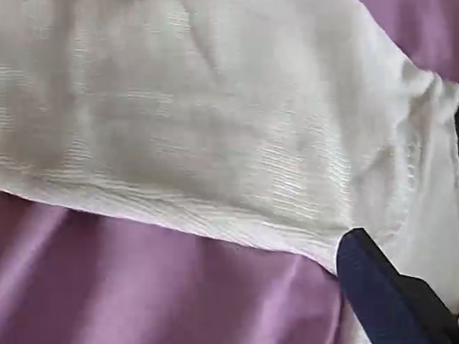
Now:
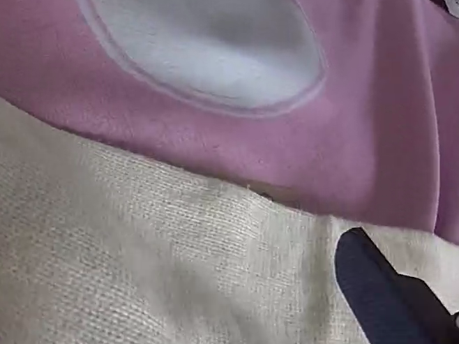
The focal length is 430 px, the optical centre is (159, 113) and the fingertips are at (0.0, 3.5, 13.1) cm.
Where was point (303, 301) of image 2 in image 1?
[48, 21]
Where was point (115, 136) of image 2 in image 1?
out of view
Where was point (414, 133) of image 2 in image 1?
out of view
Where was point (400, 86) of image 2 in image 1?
out of view
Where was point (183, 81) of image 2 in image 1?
out of view
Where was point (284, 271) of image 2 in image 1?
[32, 2]
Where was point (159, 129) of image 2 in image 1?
out of view
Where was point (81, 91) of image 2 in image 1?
out of view
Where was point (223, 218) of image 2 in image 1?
out of view
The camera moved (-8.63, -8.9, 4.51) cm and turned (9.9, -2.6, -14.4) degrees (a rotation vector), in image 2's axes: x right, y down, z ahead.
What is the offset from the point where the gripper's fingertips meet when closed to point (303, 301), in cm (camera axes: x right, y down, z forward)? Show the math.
In image 1: (48, 21)
Lens distortion: too large to triangulate
Estimated depth ~ 14.3 cm
Right of the camera ~ 5.4 cm
Down from the camera ~ 7.0 cm
Offset = (right, down, depth) - fingertips = (5.4, 7.0, 14.3) - (0.0, 3.5, 13.1) = (5.4, 3.5, 1.2) cm
Between the fingers? no
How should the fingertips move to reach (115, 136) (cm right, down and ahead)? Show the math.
In image 1: out of view, so can't triangulate
Estimated depth ~ 16.1 cm
Right of the camera = (x - centre x) * depth / focal length = (115 - 159) * 16.1 / 430 = -1.6 cm
Down from the camera = (y - centre y) * depth / focal length = (136 - 113) * 16.1 / 430 = 0.9 cm
Offset = (right, down, depth) - fingertips = (-1.6, 0.9, 16.1) - (0.0, 3.5, 13.1) = (-1.6, -2.6, 3.0) cm
Between the fingers? no
